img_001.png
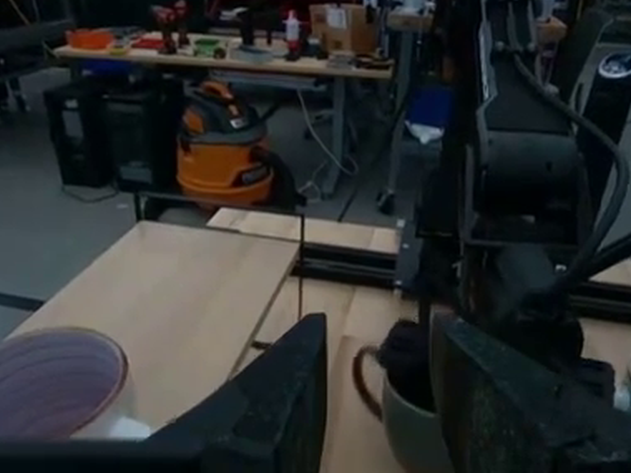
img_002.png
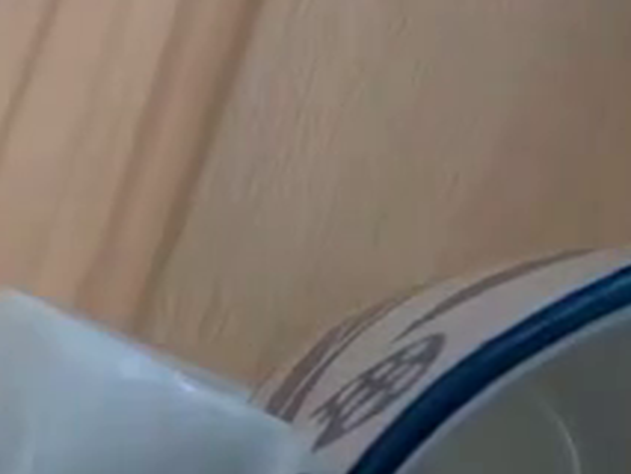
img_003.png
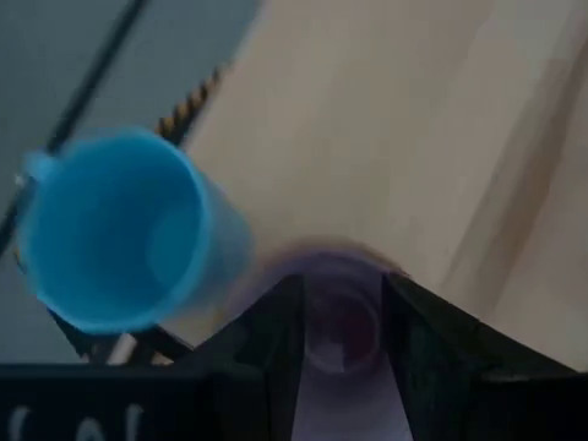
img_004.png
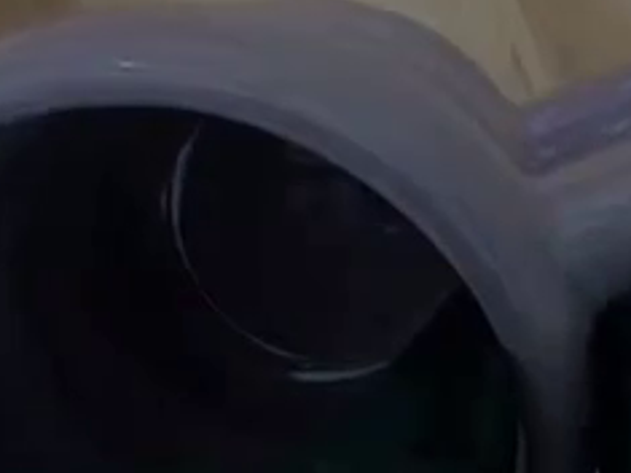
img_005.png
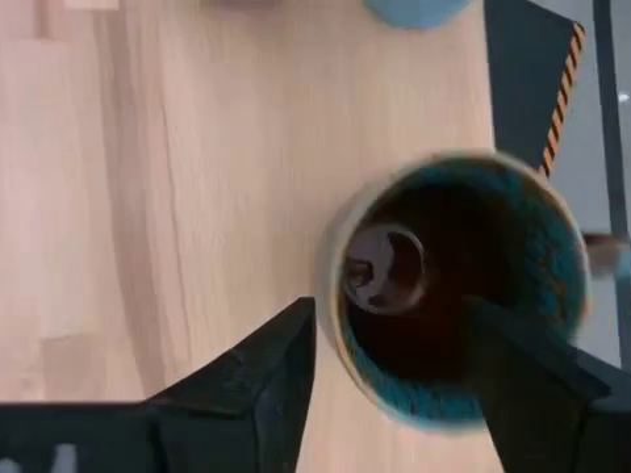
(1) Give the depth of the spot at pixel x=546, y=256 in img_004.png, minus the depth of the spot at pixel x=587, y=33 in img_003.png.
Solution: -0.30 m.
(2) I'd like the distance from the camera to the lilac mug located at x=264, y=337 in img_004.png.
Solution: 0.16 m.
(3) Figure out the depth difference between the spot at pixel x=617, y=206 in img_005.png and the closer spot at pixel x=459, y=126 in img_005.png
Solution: 1.07 m.
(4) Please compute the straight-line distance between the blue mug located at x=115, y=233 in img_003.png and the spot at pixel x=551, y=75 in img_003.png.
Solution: 0.42 m.
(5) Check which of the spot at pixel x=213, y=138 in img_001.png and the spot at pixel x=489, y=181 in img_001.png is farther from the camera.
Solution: The spot at pixel x=213, y=138 in img_001.png.
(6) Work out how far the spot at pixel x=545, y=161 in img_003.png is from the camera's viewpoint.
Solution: 0.37 m.
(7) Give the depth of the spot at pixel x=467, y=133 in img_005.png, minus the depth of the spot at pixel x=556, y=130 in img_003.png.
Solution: -0.11 m.
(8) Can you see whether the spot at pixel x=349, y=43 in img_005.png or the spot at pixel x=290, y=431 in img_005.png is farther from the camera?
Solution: The spot at pixel x=349, y=43 in img_005.png.
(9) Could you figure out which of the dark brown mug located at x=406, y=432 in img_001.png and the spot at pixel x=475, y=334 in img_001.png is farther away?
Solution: The dark brown mug located at x=406, y=432 in img_001.png.
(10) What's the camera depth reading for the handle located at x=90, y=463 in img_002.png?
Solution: 0.08 m.
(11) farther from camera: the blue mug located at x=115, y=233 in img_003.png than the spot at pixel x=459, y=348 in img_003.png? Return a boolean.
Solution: True
